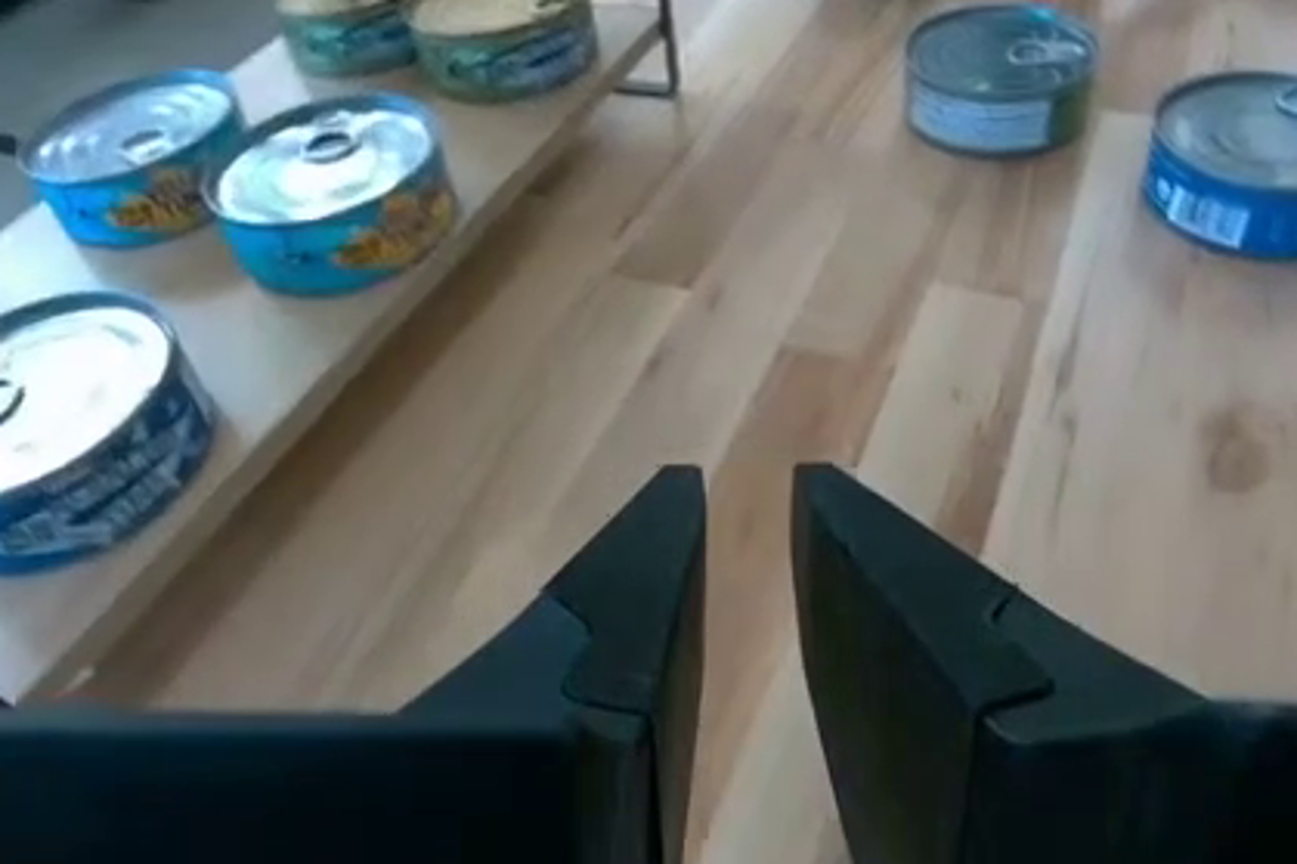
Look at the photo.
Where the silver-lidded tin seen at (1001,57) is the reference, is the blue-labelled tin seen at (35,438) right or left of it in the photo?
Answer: left
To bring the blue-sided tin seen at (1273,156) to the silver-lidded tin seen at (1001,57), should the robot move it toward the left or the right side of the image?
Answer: left
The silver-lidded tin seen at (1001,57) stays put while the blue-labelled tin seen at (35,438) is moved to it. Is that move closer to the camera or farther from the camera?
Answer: farther
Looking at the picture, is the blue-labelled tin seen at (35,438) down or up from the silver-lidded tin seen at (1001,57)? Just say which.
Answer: down
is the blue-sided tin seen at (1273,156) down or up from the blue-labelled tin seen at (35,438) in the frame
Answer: up
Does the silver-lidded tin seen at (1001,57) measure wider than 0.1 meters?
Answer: no
